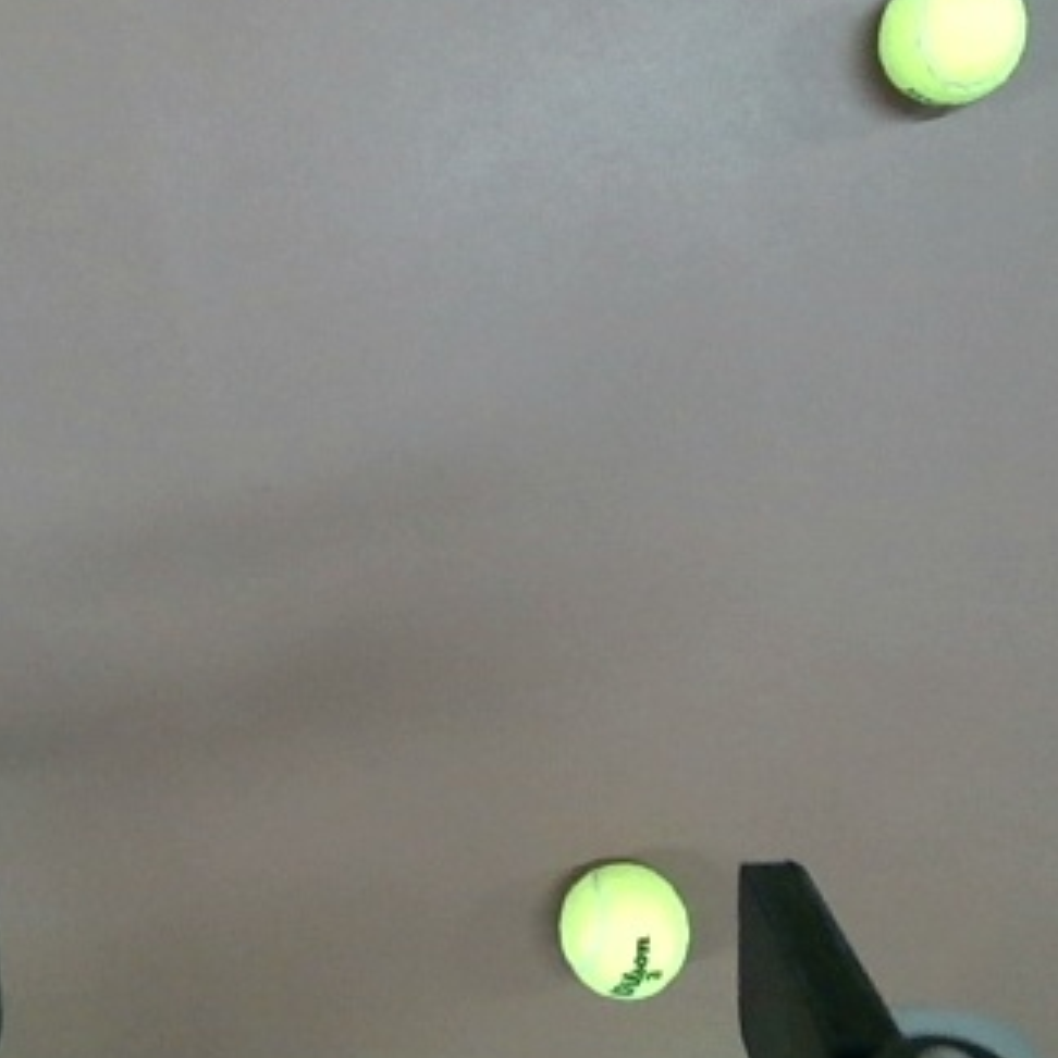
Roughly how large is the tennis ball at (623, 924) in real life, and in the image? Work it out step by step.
Physical size ≈ 6.5 cm
Edge pixels: (623, 863), (623, 997)
Size in pixels = 997 − 863 = 134 px
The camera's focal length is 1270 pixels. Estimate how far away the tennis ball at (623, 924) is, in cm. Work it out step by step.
Distance from the camera = focal length × physical size / size in pixels = 1270 × 6.5 / 134 = 61.6 cm
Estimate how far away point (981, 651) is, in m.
0.676
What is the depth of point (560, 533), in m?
0.671
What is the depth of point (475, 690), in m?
0.684
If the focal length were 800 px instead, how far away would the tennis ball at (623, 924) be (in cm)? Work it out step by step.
Distance from the camera = focal length × physical size / size in pixels = 800 × 6.5 / 134 = 38.8 cm
